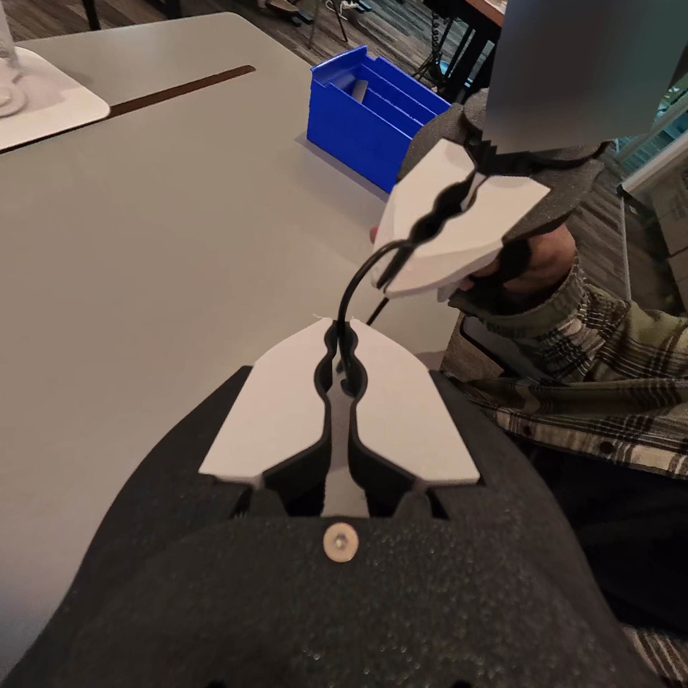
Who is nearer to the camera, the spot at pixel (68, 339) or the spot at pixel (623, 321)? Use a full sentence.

Between the spot at pixel (623, 321) and the spot at pixel (68, 339), the nearer to the camera turns out to be the spot at pixel (68, 339).

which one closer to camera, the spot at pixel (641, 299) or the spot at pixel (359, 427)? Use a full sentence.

Checking the spot at pixel (641, 299) against the spot at pixel (359, 427), the one with less depth is the spot at pixel (359, 427).

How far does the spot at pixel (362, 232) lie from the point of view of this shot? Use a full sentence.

Relative to the camera, the spot at pixel (362, 232) sits at a depth of 0.474 m.

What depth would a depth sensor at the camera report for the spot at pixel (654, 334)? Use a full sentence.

From where the picture was taken, the spot at pixel (654, 334) is about 0.332 m away.

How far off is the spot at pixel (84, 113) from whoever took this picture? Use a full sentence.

The spot at pixel (84, 113) lies at roughly 0.392 m from the camera.

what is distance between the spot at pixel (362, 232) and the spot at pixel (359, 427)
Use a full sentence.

As the crow flies, the spot at pixel (362, 232) to the spot at pixel (359, 427) is 0.450 m.

